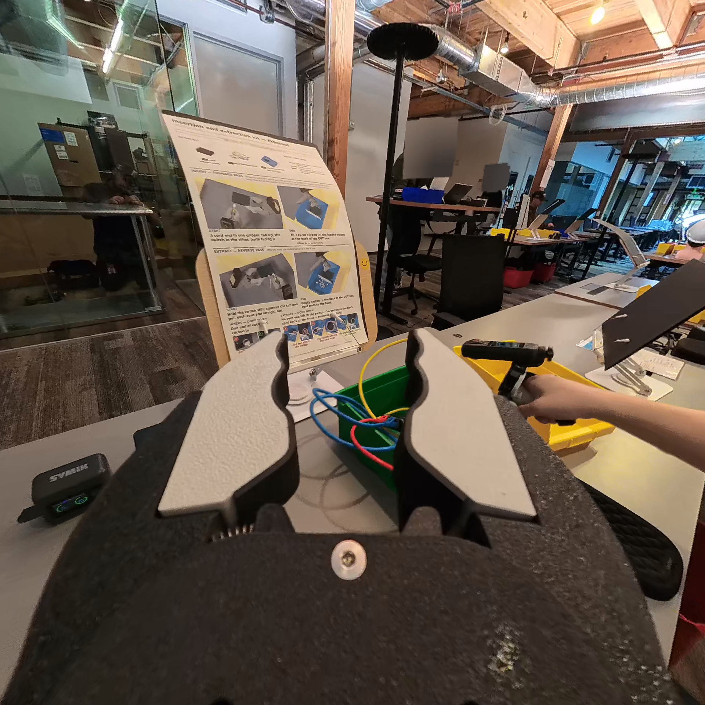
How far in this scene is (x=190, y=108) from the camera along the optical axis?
3117mm

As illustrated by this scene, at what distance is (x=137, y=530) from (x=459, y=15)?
6.098 m

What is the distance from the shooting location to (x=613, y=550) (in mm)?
55

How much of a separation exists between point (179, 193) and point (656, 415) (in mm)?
4376

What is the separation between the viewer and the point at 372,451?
46.8 centimetres

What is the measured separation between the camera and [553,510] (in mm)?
61

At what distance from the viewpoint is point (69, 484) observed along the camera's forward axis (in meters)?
0.383

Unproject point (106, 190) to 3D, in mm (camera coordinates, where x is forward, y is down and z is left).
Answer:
(3328, -1824, 2766)

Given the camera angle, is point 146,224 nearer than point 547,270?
Yes

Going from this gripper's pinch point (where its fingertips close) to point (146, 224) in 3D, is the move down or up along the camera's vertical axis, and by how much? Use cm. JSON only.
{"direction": "up", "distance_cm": 111.3}

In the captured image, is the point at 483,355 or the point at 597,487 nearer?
the point at 483,355

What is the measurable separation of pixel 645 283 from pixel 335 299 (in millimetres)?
2750

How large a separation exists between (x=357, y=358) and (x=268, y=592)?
2.694 feet

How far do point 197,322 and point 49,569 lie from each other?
8.515ft

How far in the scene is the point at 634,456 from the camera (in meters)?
0.603

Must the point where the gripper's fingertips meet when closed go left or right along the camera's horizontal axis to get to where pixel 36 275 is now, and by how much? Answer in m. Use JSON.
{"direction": "left", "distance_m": 2.746}

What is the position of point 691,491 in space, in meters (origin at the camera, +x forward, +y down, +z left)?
(0.534, 0.250, -0.612)

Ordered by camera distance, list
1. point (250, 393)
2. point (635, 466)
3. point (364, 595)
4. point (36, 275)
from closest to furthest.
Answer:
point (364, 595), point (250, 393), point (635, 466), point (36, 275)

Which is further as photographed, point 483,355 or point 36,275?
point 36,275

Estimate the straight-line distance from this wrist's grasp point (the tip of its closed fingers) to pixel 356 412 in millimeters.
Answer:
404

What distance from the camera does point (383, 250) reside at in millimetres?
2205

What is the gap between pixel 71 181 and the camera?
3.269 metres

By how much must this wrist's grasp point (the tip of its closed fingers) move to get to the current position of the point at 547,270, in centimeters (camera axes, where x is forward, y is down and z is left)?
(474.2, -134.7, -322.5)

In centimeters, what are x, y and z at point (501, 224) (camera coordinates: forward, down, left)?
(459.6, -198.3, -231.4)

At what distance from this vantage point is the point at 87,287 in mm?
2785

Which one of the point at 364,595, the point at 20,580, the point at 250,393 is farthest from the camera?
the point at 20,580

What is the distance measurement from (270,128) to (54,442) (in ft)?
13.985
